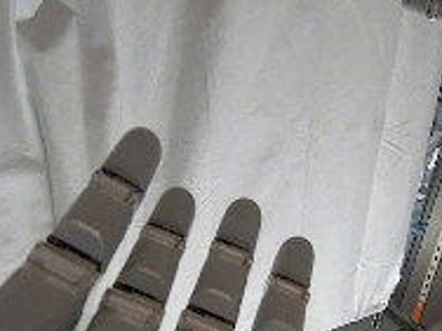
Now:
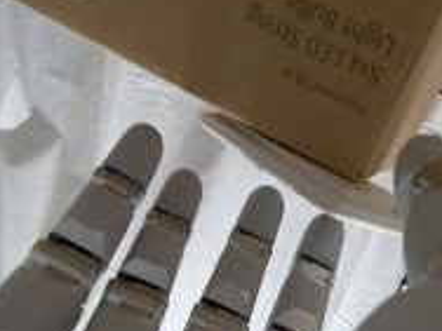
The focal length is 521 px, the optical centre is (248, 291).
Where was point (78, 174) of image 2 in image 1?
[99, 50]
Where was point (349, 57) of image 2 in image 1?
out of view
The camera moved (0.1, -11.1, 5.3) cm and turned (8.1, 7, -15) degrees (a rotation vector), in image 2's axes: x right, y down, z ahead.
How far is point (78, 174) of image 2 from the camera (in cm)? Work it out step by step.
Same point in image 1: (99, 50)
Lens distortion: small, but non-square pixels can throw off triangulation
Estimated depth ~ 61.1 cm
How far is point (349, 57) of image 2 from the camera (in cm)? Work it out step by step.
Same point in image 1: out of view, so can't triangulate
Estimated depth ~ 15.8 cm
